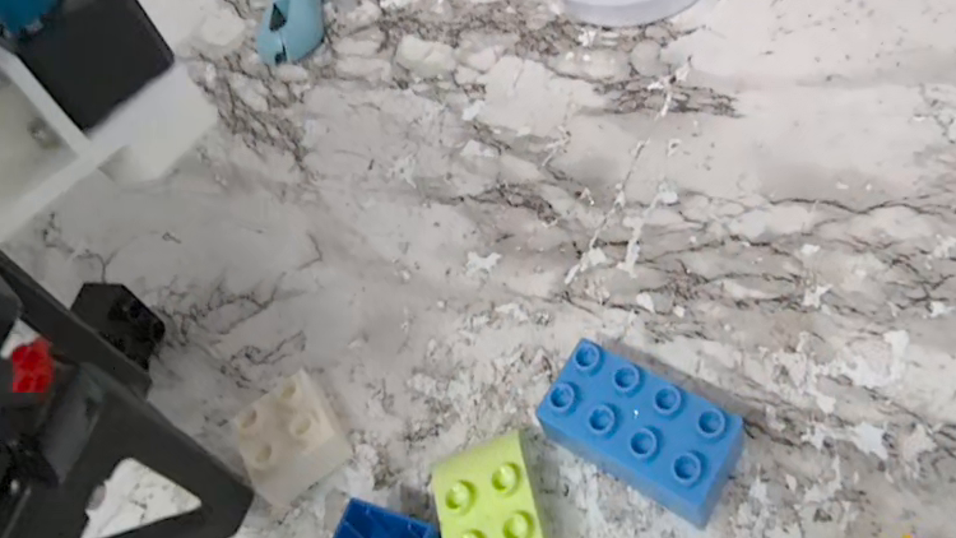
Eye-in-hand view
1. How wide is the blue brick at x=653, y=434 where the fingers would close on it, in cm?
about 3.2 cm
2. From the blue brick at x=653, y=434, how far is the white square lego brick at x=287, y=434, in cm?
about 13.6 cm
3. What is the longest dimension of the blue brick at x=653, y=434, in cm?
about 6.4 cm
